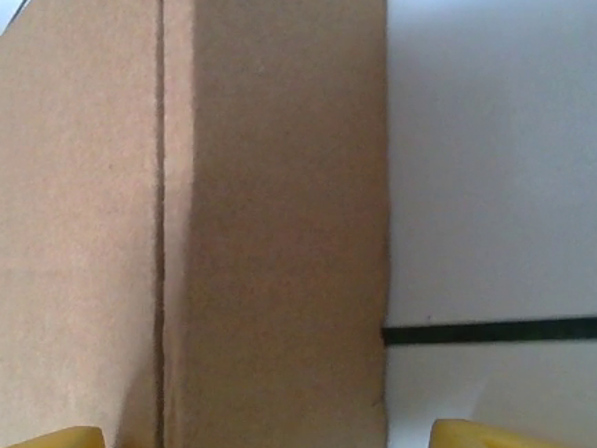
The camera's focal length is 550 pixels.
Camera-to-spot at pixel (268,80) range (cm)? 9cm
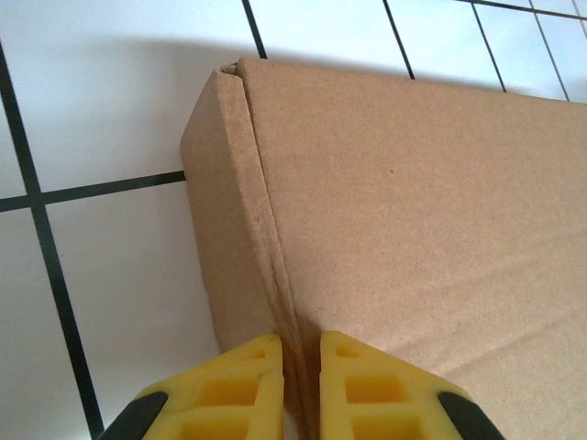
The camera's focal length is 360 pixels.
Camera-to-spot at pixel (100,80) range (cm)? 13cm
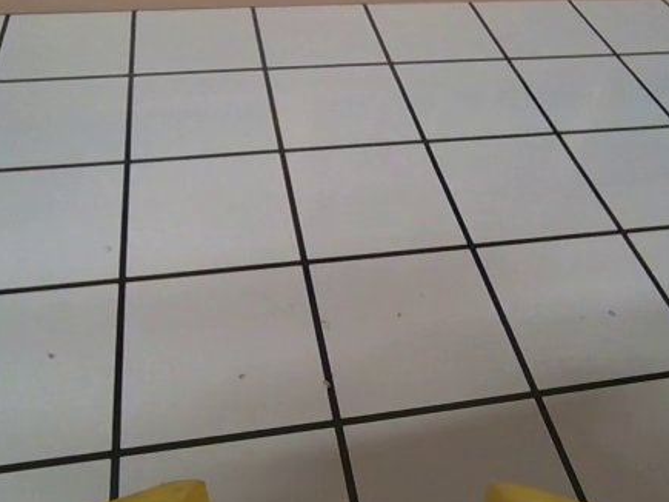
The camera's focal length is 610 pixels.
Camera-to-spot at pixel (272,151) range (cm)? 41cm
